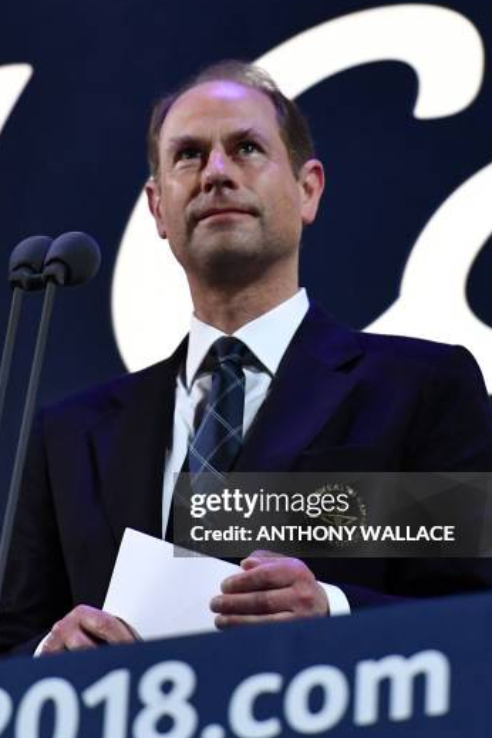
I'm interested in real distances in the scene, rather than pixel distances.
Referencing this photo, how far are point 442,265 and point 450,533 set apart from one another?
2.68 metres

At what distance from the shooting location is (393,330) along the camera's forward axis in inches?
278

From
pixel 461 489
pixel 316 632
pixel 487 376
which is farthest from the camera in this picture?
pixel 487 376

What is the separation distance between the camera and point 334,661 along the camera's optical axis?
256 centimetres

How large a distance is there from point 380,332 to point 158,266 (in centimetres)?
72

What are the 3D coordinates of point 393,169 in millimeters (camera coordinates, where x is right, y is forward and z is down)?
(288, 7333, -389)

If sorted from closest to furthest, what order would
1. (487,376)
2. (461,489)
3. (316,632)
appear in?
(316,632)
(461,489)
(487,376)

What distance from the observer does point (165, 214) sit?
5129 mm

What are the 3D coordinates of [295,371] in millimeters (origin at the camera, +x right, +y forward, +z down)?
(64, 4863, 4)

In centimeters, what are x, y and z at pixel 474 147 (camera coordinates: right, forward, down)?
(44, 722, -43)

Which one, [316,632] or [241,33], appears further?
[241,33]

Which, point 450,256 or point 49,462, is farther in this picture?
point 450,256

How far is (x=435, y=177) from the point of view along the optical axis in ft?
23.8

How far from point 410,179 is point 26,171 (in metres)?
0.99

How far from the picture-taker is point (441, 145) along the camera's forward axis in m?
7.28

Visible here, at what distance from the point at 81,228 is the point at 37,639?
3311 mm

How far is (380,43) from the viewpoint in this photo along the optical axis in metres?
7.54

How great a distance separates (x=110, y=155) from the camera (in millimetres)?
7800

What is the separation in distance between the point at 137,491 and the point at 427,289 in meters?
2.52

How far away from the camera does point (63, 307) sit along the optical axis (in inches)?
302

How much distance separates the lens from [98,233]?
764 cm

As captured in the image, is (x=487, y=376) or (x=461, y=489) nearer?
(x=461, y=489)

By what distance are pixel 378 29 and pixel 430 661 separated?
513cm
